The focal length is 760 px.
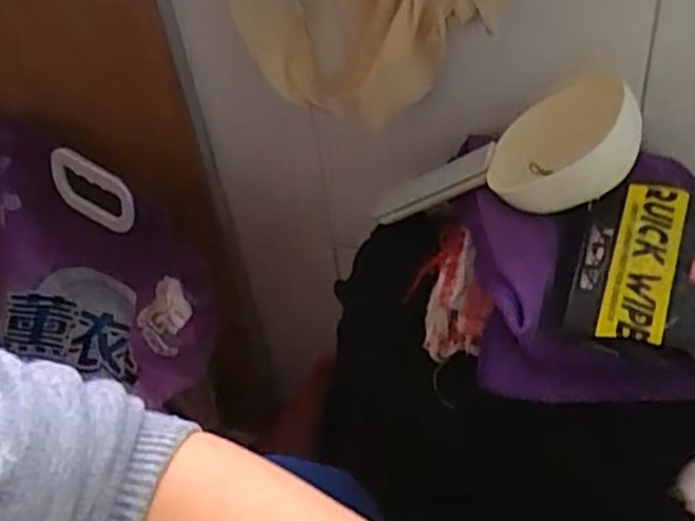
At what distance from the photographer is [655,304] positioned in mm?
407

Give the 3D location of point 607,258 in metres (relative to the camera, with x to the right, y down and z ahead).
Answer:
(0.150, -0.001, 0.430)

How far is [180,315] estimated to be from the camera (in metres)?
0.63

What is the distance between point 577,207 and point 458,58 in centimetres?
13.3

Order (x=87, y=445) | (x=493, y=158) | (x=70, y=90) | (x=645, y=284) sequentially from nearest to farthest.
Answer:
(x=87, y=445) → (x=645, y=284) → (x=493, y=158) → (x=70, y=90)

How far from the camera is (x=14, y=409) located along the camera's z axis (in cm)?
27.6

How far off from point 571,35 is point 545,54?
0.80 inches

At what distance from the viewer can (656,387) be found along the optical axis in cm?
40.9

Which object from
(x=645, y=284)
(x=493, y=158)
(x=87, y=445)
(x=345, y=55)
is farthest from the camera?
(x=345, y=55)

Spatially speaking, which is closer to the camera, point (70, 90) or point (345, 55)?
point (345, 55)

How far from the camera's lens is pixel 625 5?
0.46 metres

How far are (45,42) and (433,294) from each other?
403 mm

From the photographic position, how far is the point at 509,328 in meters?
0.41

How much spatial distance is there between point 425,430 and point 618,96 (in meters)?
0.28

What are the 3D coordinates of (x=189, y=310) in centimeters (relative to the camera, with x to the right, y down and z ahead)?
(-12.9, 4.1, 62.9)

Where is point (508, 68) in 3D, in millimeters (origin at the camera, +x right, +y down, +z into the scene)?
(108, -128, 503)

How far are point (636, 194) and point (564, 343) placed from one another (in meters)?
0.10

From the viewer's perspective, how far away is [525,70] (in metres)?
0.50

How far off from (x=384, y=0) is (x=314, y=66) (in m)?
0.07

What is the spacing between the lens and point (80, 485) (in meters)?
0.28

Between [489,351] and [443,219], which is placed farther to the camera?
[443,219]

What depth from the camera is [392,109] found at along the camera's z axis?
1.763 feet

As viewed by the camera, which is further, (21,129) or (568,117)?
(21,129)
